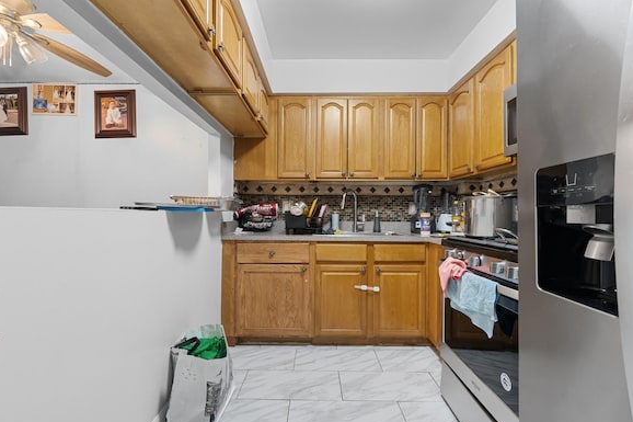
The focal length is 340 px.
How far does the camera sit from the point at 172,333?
1706mm

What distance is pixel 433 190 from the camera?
3374 mm

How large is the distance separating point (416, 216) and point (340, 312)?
3.99 feet

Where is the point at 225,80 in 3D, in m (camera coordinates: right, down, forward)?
(-0.47, -0.68, 1.77)

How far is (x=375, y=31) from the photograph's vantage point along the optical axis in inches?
103

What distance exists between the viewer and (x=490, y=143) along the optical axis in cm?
238

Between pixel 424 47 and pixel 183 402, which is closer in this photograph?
pixel 183 402

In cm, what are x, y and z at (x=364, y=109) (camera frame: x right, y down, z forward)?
(43, -92, 309)

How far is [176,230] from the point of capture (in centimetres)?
182

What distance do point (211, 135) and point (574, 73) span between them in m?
2.41

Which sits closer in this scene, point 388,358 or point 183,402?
point 183,402

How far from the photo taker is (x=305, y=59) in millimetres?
3044

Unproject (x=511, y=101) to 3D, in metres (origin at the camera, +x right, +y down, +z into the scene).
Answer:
(1.14, -0.64, 2.02)

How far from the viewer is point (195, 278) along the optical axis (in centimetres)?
210

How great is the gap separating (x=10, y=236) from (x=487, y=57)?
2.71 meters

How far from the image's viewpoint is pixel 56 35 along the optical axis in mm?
2397

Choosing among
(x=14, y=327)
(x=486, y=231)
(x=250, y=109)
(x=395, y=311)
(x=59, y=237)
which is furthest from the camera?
(x=395, y=311)

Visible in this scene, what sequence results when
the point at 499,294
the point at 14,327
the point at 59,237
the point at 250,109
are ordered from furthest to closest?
the point at 250,109, the point at 499,294, the point at 59,237, the point at 14,327

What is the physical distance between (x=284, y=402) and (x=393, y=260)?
135 centimetres

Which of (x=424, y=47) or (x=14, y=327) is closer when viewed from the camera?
(x=14, y=327)

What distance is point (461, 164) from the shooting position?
2.81m

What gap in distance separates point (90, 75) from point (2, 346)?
270cm

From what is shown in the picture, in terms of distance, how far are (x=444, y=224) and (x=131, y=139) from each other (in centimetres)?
277
